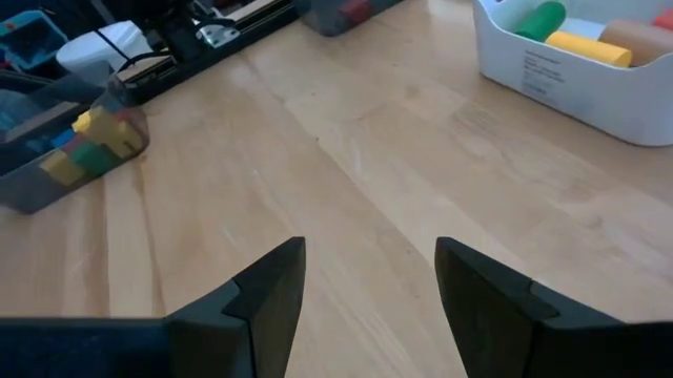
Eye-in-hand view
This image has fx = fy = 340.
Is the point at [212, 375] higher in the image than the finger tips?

No.

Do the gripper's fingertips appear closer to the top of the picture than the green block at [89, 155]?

No.

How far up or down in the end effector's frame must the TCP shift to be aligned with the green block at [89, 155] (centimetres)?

It's 4.9 cm down in the gripper's frame.

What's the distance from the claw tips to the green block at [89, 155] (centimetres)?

Distance is 44.2 cm.

